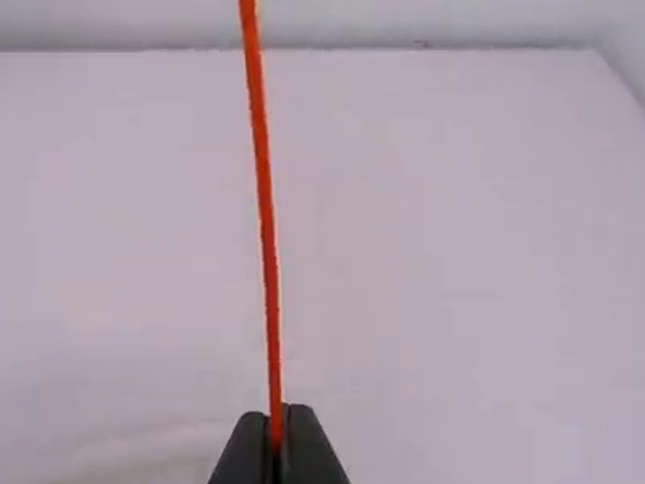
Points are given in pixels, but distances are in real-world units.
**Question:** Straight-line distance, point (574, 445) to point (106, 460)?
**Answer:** 27.2 cm

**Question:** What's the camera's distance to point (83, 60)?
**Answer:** 38.8 cm

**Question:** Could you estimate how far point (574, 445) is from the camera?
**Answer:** 39.4 cm

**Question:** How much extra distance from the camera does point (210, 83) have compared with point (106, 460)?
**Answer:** 15.1 cm

